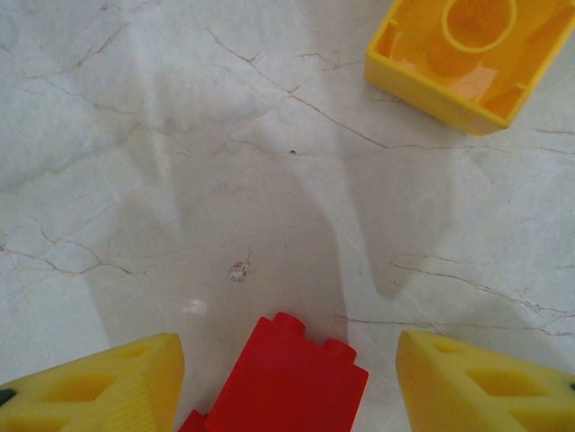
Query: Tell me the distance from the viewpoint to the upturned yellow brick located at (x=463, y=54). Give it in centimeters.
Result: About 7.0 centimeters.
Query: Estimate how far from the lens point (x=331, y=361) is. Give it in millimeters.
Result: Around 91 millimeters.
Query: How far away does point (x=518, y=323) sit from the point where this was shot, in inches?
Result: 3.6 inches from the camera.
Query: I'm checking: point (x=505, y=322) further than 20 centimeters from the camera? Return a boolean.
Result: false
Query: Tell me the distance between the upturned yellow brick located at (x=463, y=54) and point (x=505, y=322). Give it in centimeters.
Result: About 6.9 centimeters, straight-line.
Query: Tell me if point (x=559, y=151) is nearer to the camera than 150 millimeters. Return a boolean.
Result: true
